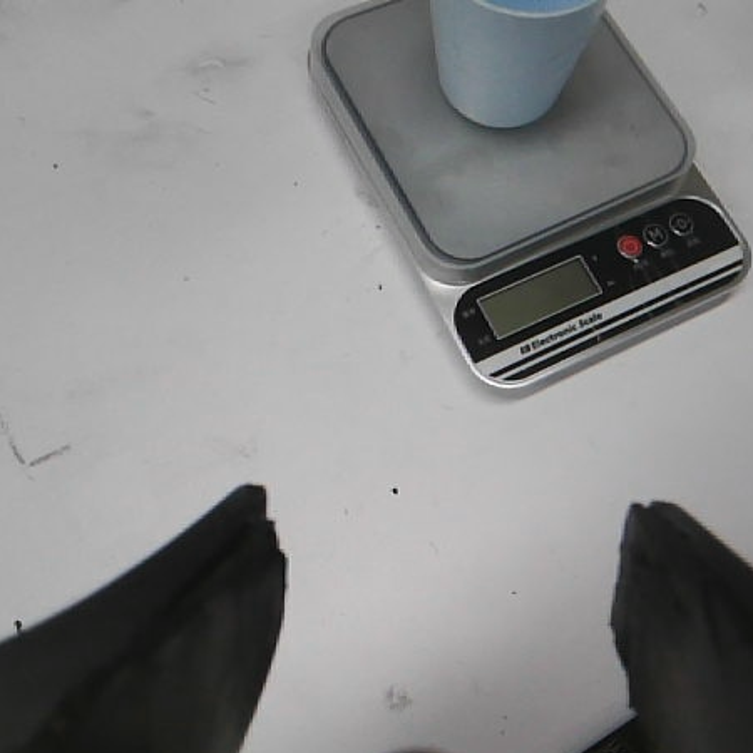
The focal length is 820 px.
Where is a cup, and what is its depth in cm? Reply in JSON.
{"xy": [509, 54], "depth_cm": 31.6}
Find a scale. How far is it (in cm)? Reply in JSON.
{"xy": [564, 235], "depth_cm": 36.8}
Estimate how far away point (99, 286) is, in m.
0.370
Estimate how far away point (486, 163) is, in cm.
36.7
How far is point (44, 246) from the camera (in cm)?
37.4
